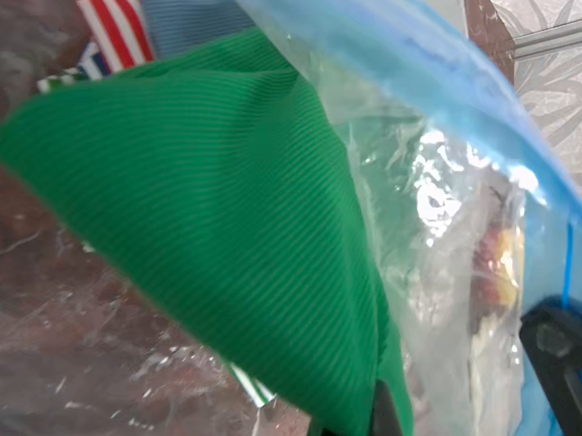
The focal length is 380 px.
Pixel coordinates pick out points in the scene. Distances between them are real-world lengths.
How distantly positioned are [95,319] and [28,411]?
0.119 feet

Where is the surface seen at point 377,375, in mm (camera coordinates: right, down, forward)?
(23, 37, 96)

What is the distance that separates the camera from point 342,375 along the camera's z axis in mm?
81

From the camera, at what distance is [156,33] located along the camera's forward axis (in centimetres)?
17.0

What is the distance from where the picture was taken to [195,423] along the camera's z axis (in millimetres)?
224

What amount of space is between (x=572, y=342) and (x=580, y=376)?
1.5 centimetres

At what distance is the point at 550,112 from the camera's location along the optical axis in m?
0.624

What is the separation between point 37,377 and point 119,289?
0.041 meters

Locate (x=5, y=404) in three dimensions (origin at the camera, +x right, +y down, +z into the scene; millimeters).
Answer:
(-106, 66, 173)

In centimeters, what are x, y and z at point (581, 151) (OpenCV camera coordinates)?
(51.3, -11.0, 58.1)

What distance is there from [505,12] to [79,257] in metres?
0.731

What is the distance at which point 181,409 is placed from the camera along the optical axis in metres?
0.219

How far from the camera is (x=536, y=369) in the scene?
0.345ft

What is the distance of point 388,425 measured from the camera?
7.8 centimetres

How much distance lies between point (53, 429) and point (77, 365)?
2.3cm

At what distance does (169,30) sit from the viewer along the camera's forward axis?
0.565ft

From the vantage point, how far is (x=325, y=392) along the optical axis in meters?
0.080
